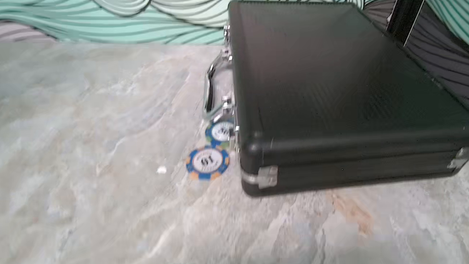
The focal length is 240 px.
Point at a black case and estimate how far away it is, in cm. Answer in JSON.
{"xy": [345, 116], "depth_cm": 19.5}
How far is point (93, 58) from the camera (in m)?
0.356
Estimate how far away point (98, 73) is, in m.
0.330
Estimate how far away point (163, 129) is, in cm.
26.6
